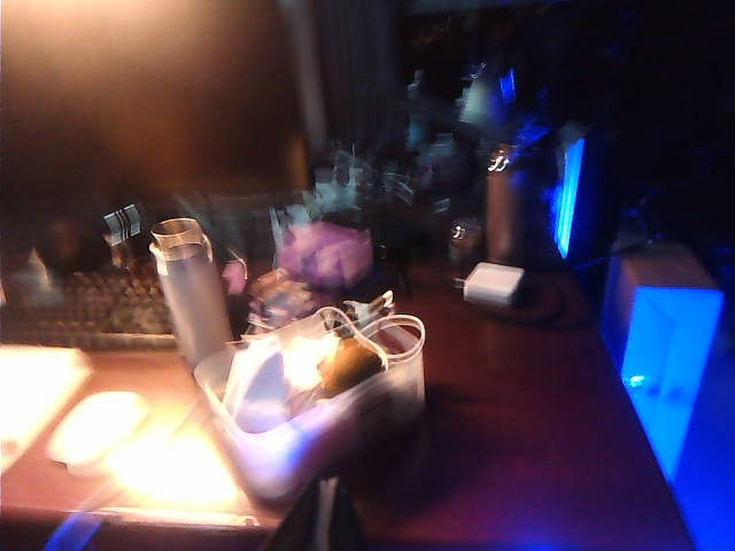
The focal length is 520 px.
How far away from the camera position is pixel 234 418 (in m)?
0.530

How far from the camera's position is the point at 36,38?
33.28 inches

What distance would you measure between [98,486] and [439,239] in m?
0.709

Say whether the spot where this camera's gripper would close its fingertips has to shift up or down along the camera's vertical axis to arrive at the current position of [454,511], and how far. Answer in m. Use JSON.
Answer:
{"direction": "down", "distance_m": 0.184}

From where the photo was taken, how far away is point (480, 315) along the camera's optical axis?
791mm

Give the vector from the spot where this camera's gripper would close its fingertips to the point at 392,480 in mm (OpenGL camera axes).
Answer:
(24, -169, -436)

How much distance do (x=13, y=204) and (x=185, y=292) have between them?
60.6 centimetres

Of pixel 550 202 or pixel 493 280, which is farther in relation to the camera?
pixel 550 202

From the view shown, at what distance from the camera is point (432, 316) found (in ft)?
2.613

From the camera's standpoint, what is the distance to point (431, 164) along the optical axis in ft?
4.038

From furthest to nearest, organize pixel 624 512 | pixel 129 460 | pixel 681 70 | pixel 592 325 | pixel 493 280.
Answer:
pixel 681 70 → pixel 493 280 → pixel 592 325 → pixel 129 460 → pixel 624 512

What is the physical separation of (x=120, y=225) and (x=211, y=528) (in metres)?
0.731

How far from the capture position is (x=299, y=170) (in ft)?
2.951

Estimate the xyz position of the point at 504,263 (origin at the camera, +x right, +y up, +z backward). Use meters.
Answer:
(0.221, 0.023, -0.904)

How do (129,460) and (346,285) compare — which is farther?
(346,285)

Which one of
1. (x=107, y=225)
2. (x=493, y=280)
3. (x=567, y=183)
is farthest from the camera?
(x=567, y=183)

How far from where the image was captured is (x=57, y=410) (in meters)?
0.658

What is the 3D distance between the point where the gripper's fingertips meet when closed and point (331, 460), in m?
0.473

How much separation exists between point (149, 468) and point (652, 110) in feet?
6.978

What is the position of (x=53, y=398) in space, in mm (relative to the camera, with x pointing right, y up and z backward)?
(-411, -155, -665)

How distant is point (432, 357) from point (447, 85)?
112.7 cm

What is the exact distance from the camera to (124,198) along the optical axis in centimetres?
96.4

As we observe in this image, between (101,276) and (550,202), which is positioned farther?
(550,202)

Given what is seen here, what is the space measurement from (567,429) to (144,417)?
49.5cm

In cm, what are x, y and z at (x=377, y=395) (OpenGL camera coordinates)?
(0.0, -12.5, -55.0)

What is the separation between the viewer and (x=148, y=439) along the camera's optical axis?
602 millimetres

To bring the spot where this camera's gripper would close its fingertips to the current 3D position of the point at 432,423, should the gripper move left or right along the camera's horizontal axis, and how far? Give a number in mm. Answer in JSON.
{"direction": "right", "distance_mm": 72}
